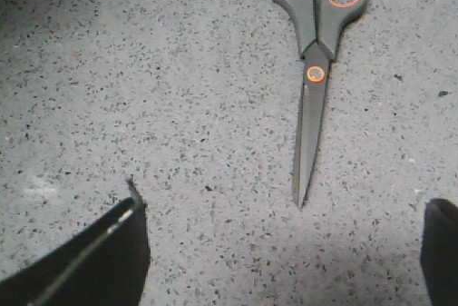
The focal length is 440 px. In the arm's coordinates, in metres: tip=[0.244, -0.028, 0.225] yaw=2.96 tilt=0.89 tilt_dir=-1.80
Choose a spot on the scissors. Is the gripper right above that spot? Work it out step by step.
Scissors: pixel (319, 17)
Spot straight below the gripper: (283, 293)
Gap right in the image: about 0.027 m
Gap up in the image: about 0.166 m
Image right, in the arm's axes = (cos(yaw), sin(yaw)) = (cos(2.96), sin(2.96)) = (-0.984, 0.181)
Image up, in the arm's axes = (-sin(yaw), cos(yaw)) = (-0.181, -0.984)
Move = gap right * image right + gap up * image up = 0.027 * (-0.984, 0.181) + 0.166 * (-0.181, -0.984) = (-0.057, -0.158) m
Goal = tip + move = (0.244, -0.028) + (-0.057, -0.158) = (0.187, -0.186) m
Length of the move = sqrt((-0.057)^2 + (-0.158)^2) = 0.168 m
Lined up (within 0.02 m)? 0.168 >= 0.02, so no
